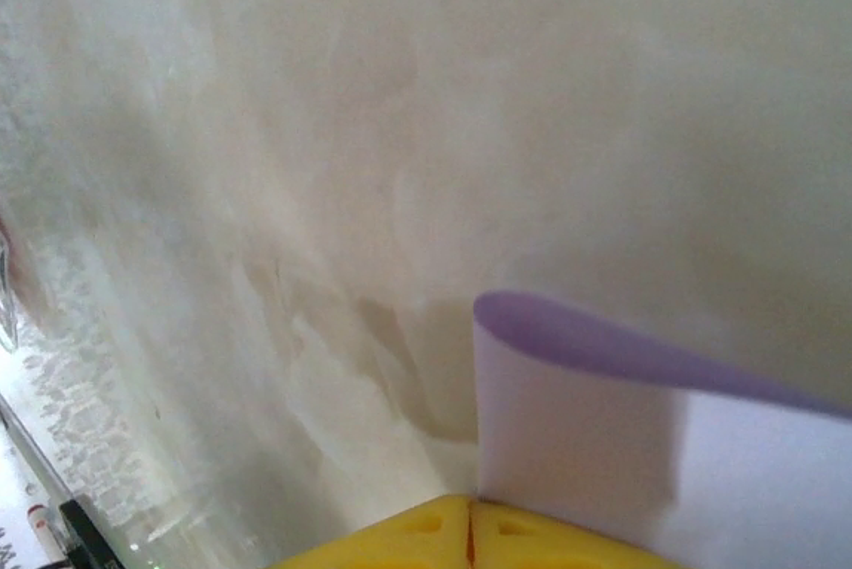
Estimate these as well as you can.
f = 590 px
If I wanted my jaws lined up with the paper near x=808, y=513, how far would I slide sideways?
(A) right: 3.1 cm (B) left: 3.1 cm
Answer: (A) right: 3.1 cm
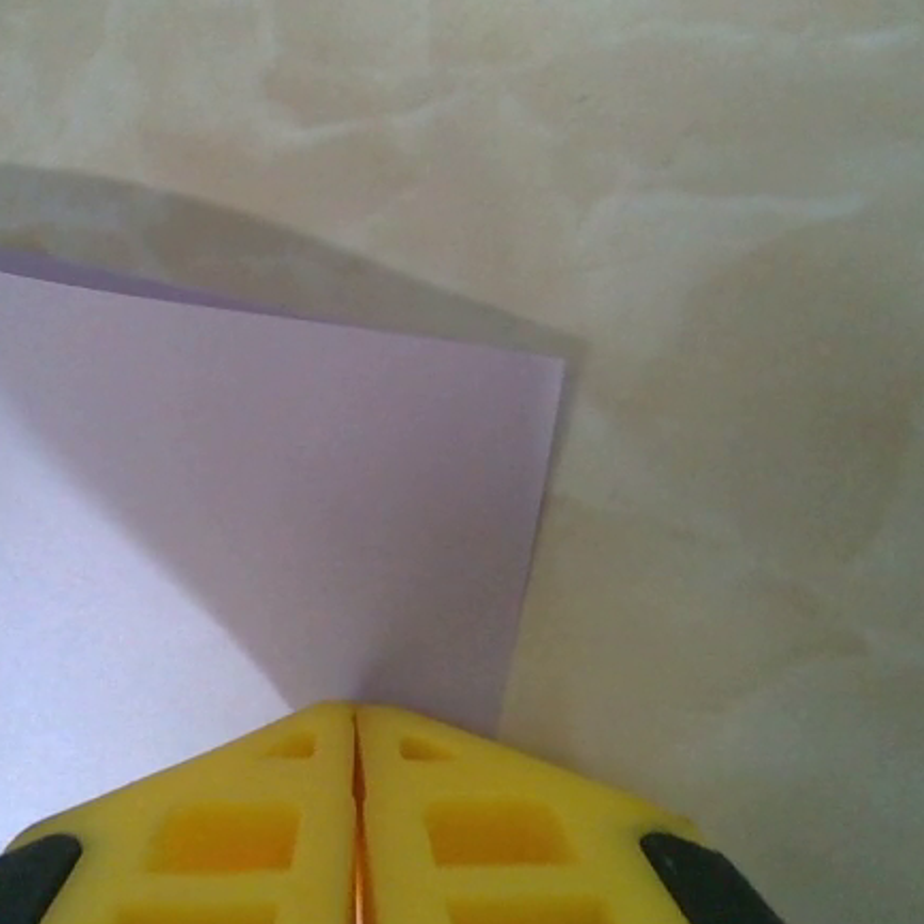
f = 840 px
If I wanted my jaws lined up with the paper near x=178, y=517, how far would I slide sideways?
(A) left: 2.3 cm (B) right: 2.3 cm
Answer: (A) left: 2.3 cm
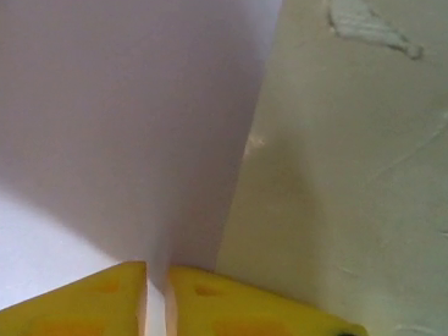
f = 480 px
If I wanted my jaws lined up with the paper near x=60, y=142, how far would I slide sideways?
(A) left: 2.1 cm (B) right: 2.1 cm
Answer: (A) left: 2.1 cm
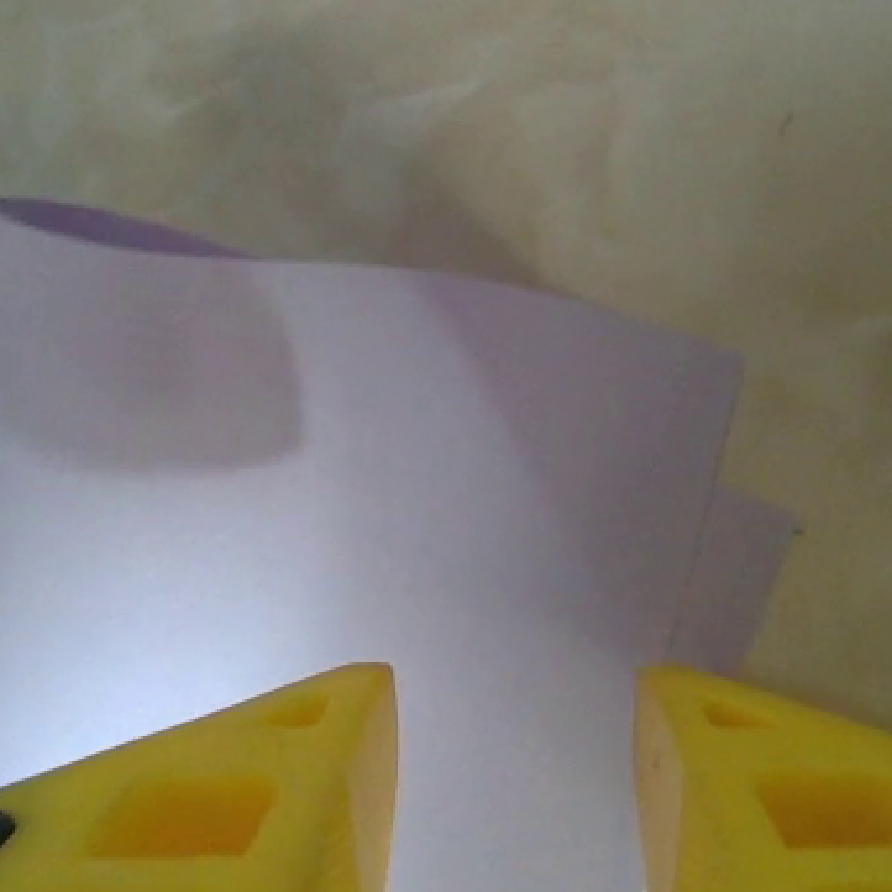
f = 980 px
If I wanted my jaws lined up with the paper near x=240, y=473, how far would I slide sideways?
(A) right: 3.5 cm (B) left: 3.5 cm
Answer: (B) left: 3.5 cm
